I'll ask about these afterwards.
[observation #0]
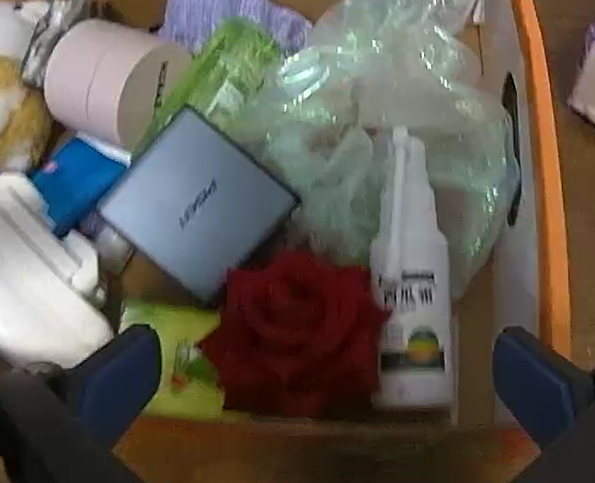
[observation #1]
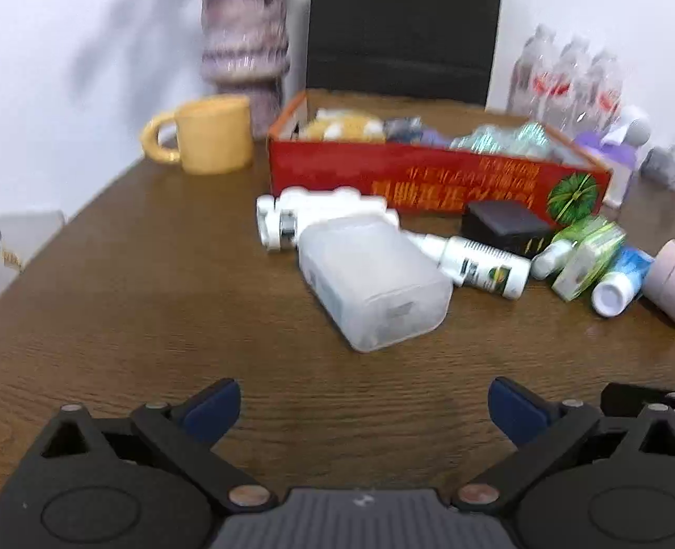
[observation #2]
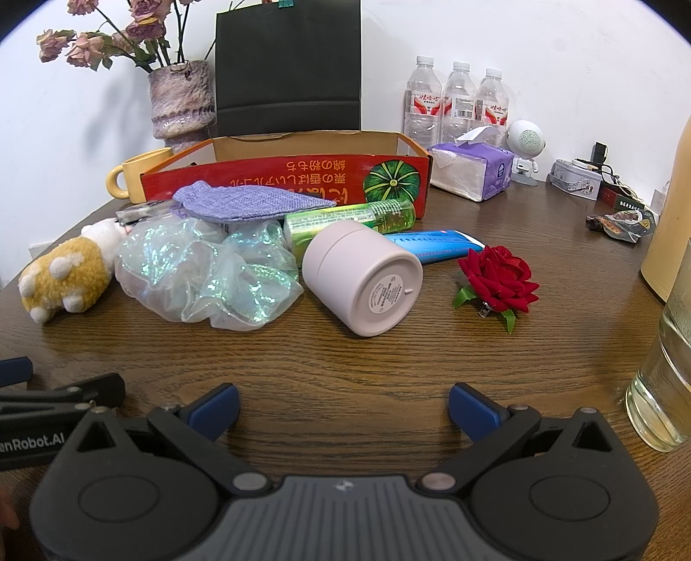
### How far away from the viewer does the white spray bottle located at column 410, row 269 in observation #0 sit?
That's 21.2 cm.

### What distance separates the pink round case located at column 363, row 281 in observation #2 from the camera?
I'd estimate 16.0 cm.

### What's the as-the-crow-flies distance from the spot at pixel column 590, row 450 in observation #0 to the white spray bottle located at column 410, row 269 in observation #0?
Around 14.4 cm.

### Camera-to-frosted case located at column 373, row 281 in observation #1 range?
21.0 cm from the camera.

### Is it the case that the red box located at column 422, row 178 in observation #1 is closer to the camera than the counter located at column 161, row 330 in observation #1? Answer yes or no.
No

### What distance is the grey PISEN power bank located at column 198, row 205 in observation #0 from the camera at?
Somewhere near 23.0 cm.

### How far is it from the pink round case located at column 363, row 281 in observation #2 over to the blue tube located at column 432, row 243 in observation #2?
The distance is about 12.3 cm.

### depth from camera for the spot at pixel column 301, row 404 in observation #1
About 18.8 cm from the camera.

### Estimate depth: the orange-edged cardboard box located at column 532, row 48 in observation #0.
It's roughly 20.7 cm from the lens.

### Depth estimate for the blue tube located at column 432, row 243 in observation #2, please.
I'd say 25.8 cm.

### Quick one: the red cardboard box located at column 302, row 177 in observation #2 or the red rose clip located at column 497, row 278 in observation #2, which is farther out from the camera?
The red cardboard box is further.

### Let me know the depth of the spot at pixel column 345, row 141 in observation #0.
Looks like 23.4 cm.

